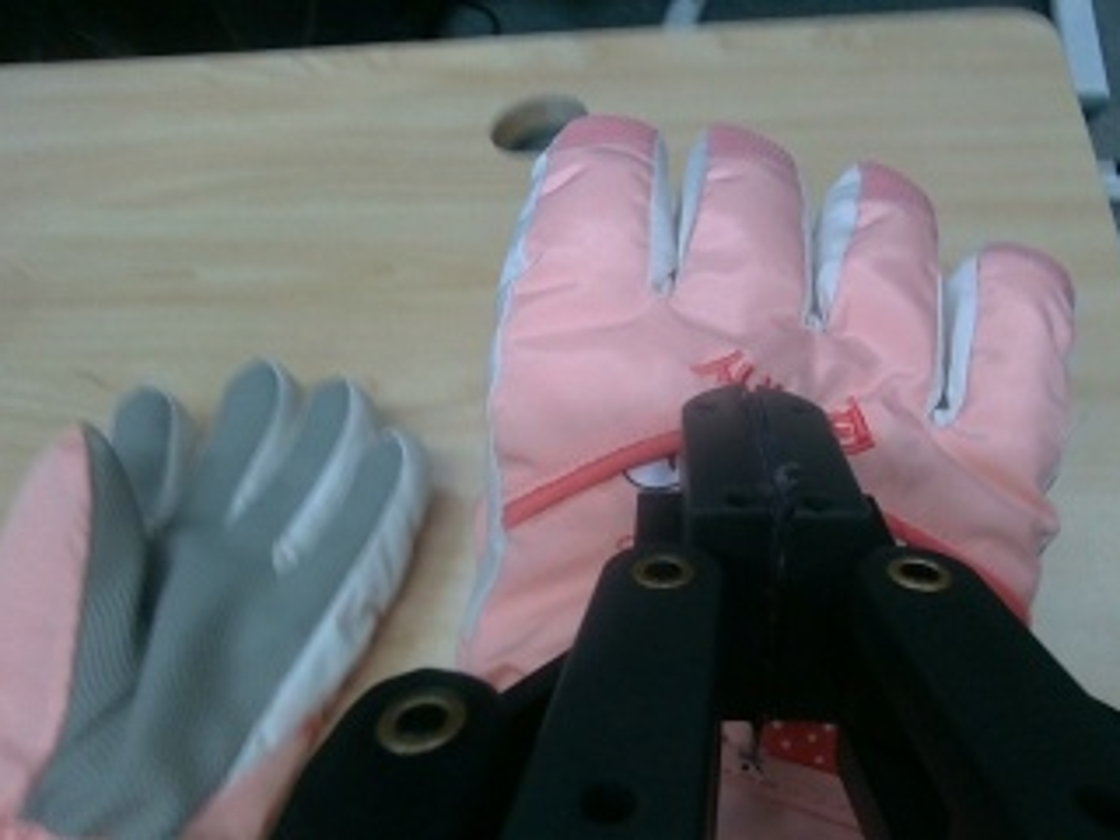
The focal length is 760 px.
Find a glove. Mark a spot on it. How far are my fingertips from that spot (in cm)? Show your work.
Where the fingertips would meet: at (730, 463), depth ≈ 11.2 cm
Glove: at (194, 568), depth ≈ 21.2 cm
Ahead = object depth - fingertip depth = 21.2 - 11.2 = 10.0 cm
Right of the fingertips ≈ -14.2 cm
Down from the fingertips ≈ 3.5 cm
Straight-line distance = √(ahead² + right² + down²) = √(10.0² + (-14.2)² + 3.5²) = 17.7 cm
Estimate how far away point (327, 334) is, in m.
0.31
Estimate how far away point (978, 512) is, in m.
0.14
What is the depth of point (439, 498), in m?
0.26
